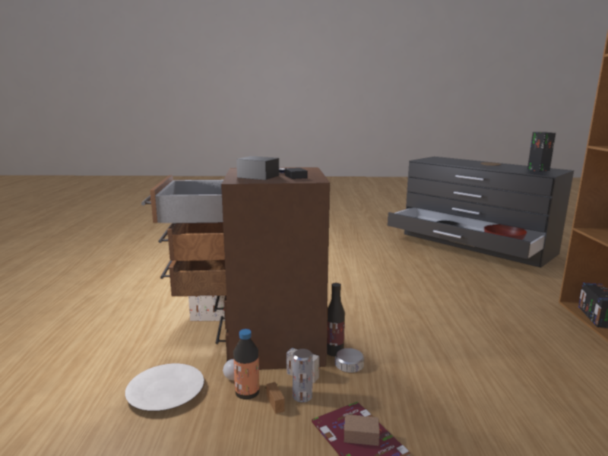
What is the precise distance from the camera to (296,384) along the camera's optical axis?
3.808ft

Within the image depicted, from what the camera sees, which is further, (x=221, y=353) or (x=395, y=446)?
(x=221, y=353)

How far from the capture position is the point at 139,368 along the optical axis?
4.327ft

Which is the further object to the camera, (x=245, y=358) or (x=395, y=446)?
(x=245, y=358)

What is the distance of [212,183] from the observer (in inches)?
55.07

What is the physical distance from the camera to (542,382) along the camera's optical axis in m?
1.263

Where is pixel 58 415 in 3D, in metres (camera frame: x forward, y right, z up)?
(1.125, -0.623, -0.475)

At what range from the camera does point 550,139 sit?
83.46 inches

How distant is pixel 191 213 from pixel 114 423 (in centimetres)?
55.7

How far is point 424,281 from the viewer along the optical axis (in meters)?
1.959

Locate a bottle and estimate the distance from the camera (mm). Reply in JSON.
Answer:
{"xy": [335, 321], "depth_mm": 1352}

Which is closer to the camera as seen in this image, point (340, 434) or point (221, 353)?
point (340, 434)

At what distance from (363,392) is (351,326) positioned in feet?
1.208

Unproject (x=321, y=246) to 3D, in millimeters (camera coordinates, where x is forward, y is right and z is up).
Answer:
(1224, 49, -51)

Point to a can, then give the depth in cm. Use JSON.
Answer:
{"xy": [302, 375], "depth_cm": 114.7}

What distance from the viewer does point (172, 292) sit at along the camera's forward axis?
1.250m

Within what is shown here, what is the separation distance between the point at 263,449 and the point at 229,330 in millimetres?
352

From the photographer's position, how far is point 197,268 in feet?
4.782

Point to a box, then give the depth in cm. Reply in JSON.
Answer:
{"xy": [258, 167], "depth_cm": 121.3}

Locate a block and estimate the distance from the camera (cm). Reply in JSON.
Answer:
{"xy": [275, 397], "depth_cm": 113.2}

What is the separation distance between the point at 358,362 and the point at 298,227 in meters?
0.442
